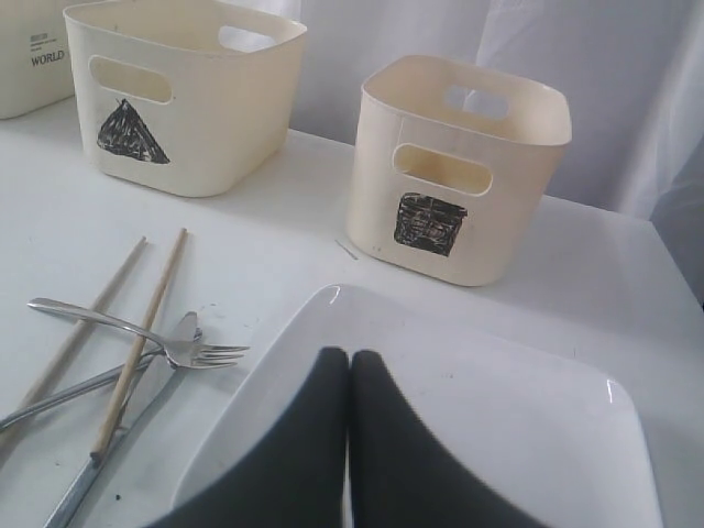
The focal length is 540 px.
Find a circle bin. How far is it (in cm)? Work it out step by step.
Pixel: (438, 200)
Opposite edges: (355, 146), (541, 194)
Span in the image = sqrt((541 - 355)^2 + (194 - 146)^2) = 192 px
Real span ≈ 15.1 cm
Depth = focal length * real span / span in the image = 540 * 15.1 / 192 = 42.5 cm
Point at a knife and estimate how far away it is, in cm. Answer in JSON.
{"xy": [145, 389], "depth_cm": 32.6}
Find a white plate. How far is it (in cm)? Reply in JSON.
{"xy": [541, 424], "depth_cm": 34.6}
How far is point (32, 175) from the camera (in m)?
0.535
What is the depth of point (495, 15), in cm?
68.2
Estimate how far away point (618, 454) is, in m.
0.329
